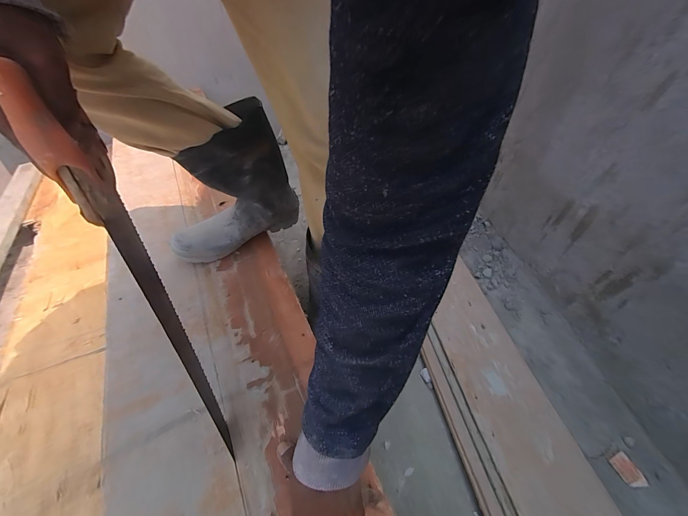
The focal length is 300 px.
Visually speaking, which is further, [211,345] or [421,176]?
[211,345]

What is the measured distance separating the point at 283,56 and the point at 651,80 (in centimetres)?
55.8

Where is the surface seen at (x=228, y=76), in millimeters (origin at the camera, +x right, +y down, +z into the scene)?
(-445, -703, 1163)

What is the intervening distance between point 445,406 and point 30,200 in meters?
1.301

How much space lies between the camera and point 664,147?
47.2 cm

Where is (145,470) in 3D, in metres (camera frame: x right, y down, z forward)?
(-0.241, 0.258, 0.366)

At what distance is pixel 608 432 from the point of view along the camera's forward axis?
1.816 feet

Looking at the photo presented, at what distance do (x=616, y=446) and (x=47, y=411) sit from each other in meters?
1.034

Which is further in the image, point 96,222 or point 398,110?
point 96,222

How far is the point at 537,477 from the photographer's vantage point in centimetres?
47.4

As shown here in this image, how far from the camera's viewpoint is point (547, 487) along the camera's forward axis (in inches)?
18.32

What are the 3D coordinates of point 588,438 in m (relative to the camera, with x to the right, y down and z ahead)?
(0.449, 0.332, 0.554)

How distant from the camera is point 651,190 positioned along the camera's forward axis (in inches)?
19.29

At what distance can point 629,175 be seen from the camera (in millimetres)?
522

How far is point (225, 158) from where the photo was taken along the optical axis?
0.478 metres

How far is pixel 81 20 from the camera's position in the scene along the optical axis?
329mm

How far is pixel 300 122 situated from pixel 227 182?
170mm

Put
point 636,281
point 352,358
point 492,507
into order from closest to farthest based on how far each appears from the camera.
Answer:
point 352,358, point 492,507, point 636,281

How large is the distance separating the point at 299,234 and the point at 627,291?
77.6 centimetres

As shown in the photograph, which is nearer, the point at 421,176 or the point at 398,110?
the point at 398,110

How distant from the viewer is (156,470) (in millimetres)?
366

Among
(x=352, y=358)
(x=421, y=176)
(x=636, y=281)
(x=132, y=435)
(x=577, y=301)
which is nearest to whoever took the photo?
(x=421, y=176)

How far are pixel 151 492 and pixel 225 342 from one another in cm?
19.1
